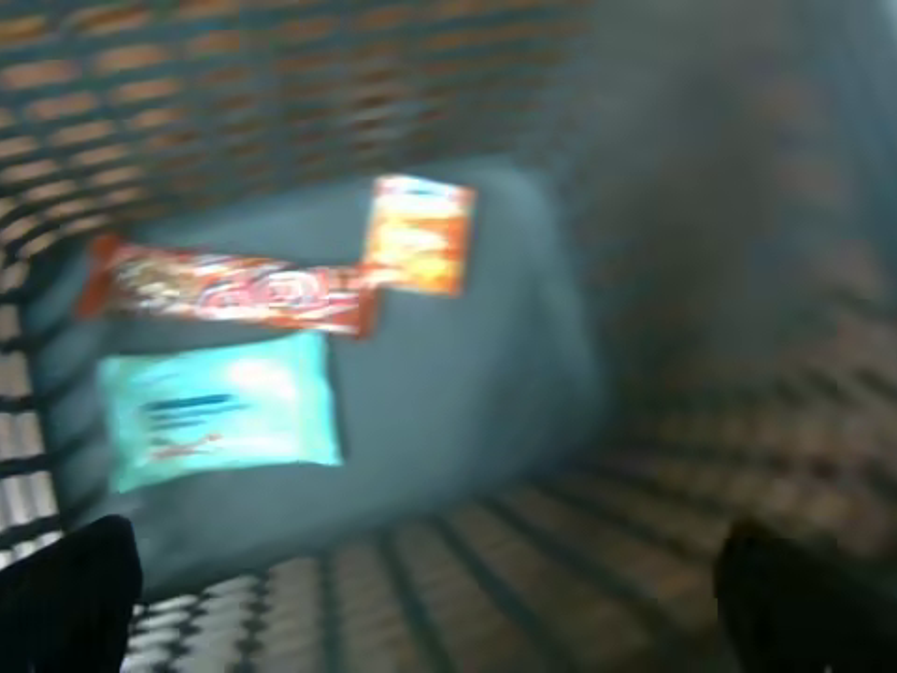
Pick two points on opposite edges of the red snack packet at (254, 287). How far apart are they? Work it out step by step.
True size ≈ 18.3 cm
Opposite edges: (90, 276), (374, 295)
Size in pixels = √((374 − 90)² + (295 − 276)²) = 285 px
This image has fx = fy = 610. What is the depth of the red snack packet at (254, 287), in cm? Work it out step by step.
Depth = focal length × true size / size in pixels = 610 × 18.3 / 285 = 39.2 cm
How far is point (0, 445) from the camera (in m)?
0.322
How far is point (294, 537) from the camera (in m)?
0.388
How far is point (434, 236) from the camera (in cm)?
43.7
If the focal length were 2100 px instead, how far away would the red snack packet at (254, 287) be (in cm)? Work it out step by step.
Depth = focal length × true size / size in pixels = 2100 × 18.3 / 285 = 134.8 cm
